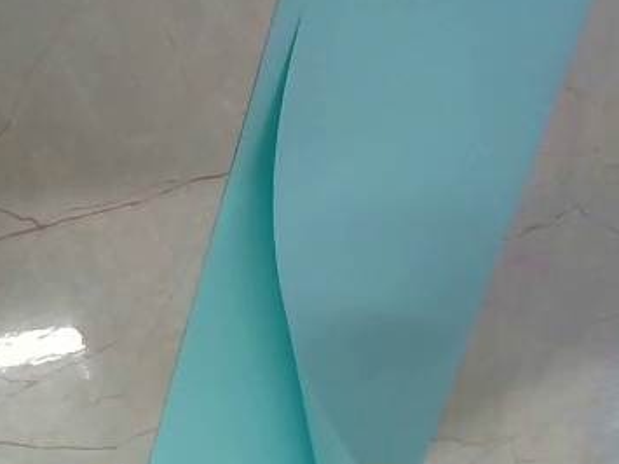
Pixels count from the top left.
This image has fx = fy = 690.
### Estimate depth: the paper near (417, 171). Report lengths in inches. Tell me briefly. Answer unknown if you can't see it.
Roughly 6.5in.

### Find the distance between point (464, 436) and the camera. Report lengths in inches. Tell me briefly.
Maybe 8.9in.

